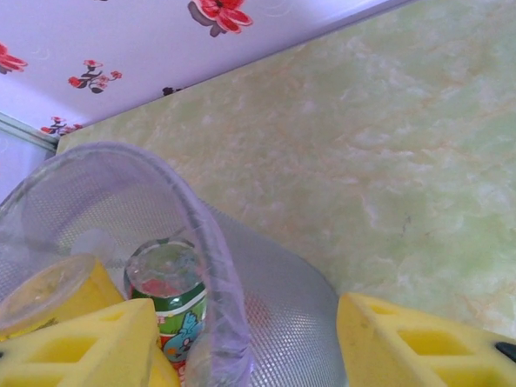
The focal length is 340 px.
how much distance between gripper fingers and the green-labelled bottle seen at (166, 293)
The gap is 14.8 cm.

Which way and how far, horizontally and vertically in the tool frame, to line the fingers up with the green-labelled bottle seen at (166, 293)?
The gripper should go 5.1 cm left and 9.2 cm down.

